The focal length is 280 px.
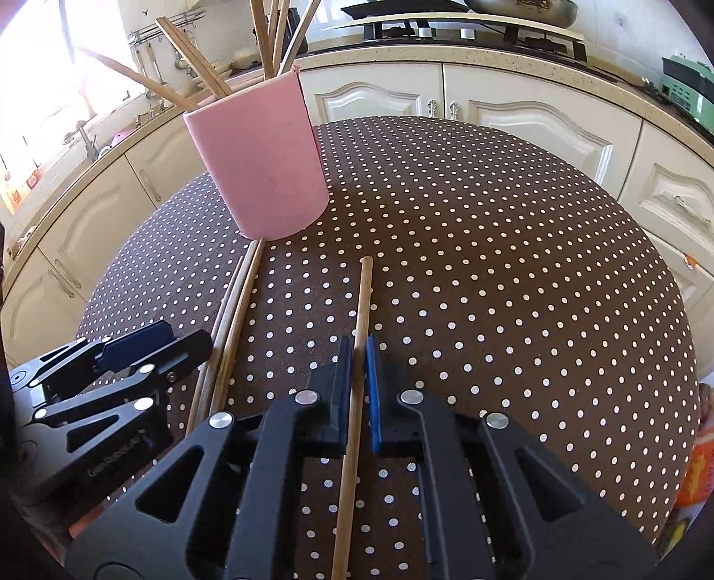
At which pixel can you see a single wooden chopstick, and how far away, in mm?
(362, 303), 145 mm

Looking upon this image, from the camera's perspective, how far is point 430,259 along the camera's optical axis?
0.534 feet

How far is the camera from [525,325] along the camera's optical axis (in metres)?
0.125

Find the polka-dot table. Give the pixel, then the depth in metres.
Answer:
(491, 267), 0.152 metres

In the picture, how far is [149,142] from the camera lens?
63.8 cm

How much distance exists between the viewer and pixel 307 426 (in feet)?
0.231

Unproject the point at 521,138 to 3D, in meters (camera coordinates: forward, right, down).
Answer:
(0.425, 0.319, -0.268)

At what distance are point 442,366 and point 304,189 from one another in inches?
5.65

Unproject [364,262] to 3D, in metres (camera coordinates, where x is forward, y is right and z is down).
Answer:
(0.167, 0.003, -0.007)

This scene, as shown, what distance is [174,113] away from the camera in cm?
66.3

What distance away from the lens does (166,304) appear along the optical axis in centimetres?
17.7

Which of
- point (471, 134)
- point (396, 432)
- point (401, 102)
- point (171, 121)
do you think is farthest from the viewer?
point (171, 121)

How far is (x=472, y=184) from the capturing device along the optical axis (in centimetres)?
20.6

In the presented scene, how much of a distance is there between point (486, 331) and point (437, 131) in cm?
24.9

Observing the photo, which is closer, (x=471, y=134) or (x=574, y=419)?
(x=574, y=419)

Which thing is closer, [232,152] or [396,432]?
[396,432]

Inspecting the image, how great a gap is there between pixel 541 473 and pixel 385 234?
0.162 metres

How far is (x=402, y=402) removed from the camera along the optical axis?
0.077 metres
